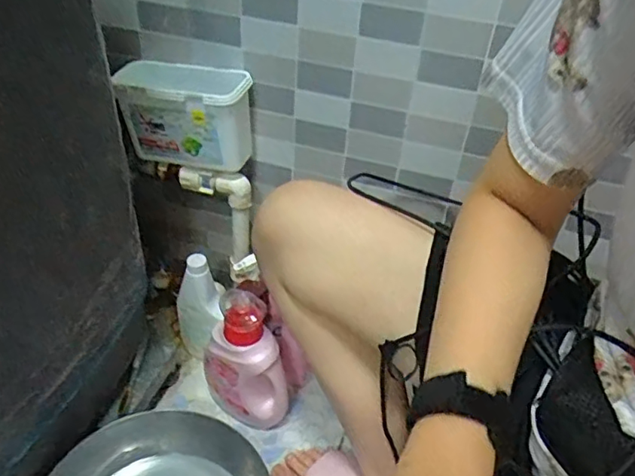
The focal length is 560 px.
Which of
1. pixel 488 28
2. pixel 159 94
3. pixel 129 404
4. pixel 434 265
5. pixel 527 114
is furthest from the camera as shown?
pixel 129 404

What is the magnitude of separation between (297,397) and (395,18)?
0.577 metres

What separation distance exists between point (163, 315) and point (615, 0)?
2.832 feet

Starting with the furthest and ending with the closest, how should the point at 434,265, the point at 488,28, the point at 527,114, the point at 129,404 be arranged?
the point at 129,404 → the point at 488,28 → the point at 434,265 → the point at 527,114

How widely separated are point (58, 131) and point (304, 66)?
1.073 ft

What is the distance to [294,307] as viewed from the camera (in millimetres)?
591

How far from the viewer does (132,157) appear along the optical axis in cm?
79.9

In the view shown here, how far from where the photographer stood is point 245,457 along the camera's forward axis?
711 millimetres

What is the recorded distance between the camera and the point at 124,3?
750 millimetres

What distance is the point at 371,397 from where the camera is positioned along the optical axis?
0.610 m

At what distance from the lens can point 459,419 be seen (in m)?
0.303

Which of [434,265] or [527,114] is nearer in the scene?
[527,114]

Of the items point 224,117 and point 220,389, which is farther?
point 220,389

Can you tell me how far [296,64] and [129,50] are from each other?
25.5 centimetres

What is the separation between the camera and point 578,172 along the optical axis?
34.7 centimetres

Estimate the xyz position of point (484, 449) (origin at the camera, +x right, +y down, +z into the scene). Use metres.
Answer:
(0.089, 0.112, 0.294)

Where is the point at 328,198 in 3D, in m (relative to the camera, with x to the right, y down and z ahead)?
(0.012, -0.041, 0.582)

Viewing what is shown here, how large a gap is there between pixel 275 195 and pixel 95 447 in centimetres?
39.1

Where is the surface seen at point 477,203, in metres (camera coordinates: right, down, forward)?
(0.115, -0.025, 0.399)

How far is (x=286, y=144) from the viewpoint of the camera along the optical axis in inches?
31.21

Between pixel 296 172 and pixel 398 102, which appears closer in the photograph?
pixel 398 102

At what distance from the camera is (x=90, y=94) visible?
712 millimetres

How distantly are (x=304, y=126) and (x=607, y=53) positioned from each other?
505 mm
